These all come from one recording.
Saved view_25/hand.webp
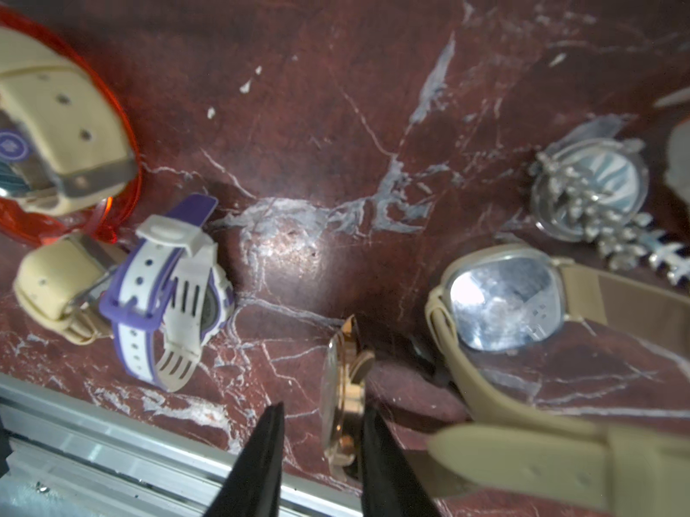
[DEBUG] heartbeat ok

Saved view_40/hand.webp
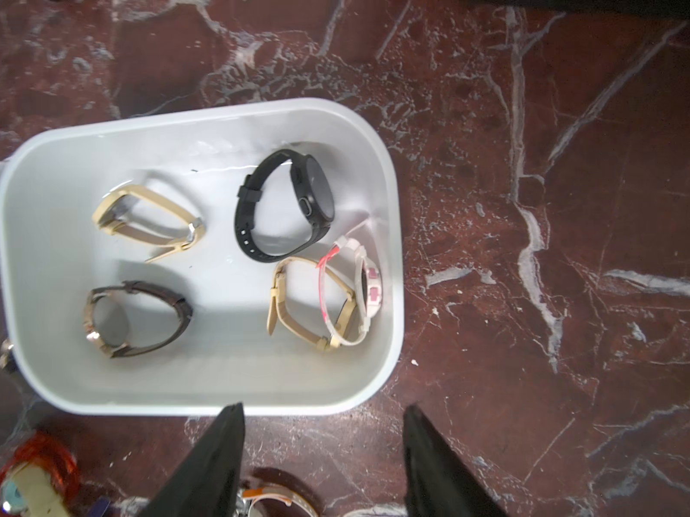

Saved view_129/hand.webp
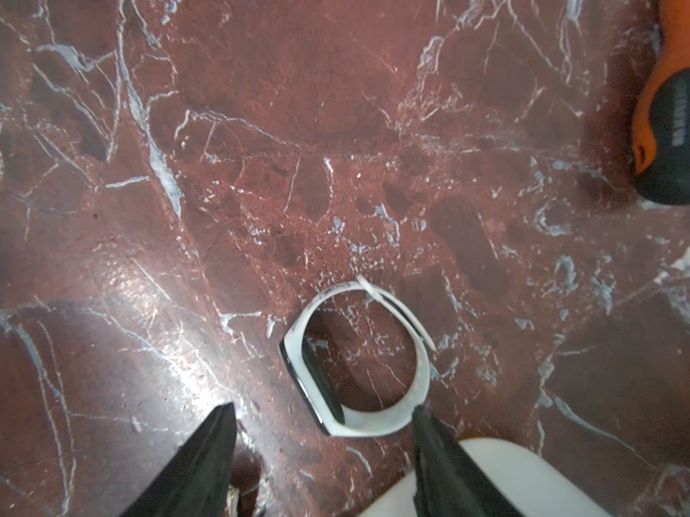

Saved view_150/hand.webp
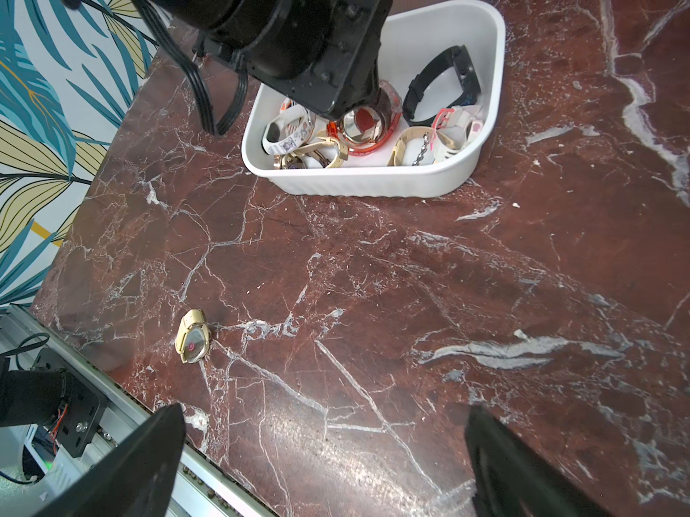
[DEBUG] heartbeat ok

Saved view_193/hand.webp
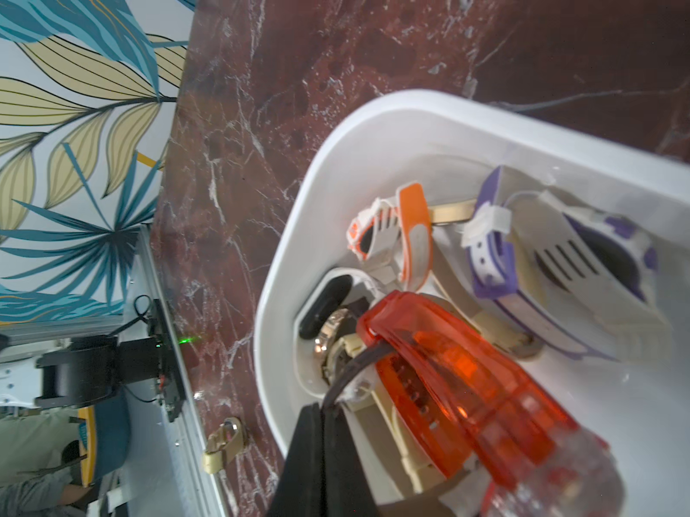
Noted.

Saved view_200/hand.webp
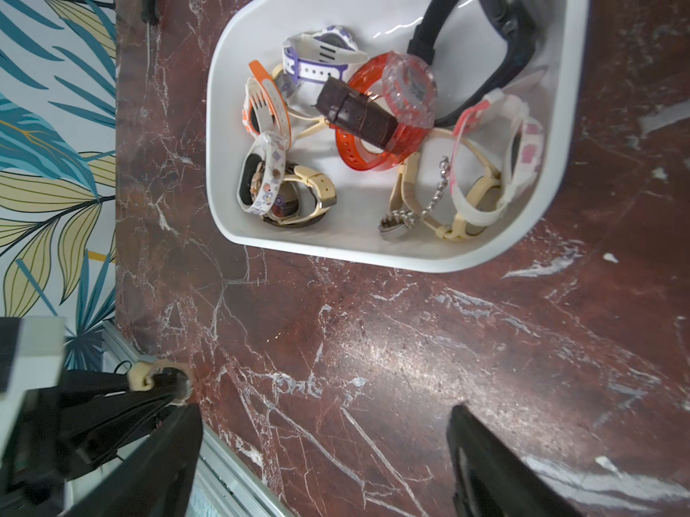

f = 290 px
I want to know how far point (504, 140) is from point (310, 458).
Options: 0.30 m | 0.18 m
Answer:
0.30 m
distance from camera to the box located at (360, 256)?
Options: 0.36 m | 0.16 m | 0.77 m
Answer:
0.16 m
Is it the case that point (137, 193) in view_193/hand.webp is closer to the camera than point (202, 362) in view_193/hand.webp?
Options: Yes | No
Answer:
No
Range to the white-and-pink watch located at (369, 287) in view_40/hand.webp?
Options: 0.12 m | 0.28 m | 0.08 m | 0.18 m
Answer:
0.18 m
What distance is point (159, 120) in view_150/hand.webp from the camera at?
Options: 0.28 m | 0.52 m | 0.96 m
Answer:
0.52 m
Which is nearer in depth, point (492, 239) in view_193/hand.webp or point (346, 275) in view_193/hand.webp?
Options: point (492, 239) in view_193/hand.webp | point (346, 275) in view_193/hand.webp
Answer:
point (492, 239) in view_193/hand.webp
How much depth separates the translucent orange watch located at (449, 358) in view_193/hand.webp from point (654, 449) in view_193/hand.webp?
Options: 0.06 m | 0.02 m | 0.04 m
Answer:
0.02 m
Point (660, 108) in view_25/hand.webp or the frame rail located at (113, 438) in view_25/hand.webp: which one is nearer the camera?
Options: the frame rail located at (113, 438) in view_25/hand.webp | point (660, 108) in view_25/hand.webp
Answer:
point (660, 108) in view_25/hand.webp
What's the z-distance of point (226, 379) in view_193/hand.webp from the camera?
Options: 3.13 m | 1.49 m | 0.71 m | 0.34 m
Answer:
0.34 m
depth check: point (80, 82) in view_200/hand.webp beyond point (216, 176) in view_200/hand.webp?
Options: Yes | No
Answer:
Yes
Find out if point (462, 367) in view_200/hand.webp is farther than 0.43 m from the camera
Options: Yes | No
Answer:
No
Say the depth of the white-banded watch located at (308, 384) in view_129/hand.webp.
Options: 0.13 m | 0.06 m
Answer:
0.13 m
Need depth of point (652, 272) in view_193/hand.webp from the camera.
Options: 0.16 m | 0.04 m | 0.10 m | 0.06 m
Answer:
0.10 m
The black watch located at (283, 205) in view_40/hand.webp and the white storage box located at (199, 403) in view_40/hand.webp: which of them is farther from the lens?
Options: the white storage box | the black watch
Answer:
the black watch
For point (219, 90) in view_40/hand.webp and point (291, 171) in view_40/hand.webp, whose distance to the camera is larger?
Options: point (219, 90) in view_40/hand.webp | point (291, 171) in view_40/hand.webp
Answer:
point (219, 90) in view_40/hand.webp
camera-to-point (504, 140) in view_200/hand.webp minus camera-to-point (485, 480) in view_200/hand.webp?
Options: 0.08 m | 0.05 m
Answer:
0.08 m
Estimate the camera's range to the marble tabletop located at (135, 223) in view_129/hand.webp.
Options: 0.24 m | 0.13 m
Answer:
0.13 m
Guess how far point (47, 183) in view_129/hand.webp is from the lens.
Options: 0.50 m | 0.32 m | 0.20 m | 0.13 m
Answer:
0.13 m
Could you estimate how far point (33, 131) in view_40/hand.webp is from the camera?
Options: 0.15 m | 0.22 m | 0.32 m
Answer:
0.22 m
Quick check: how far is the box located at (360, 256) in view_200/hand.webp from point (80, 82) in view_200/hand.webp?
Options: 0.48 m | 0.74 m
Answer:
0.74 m
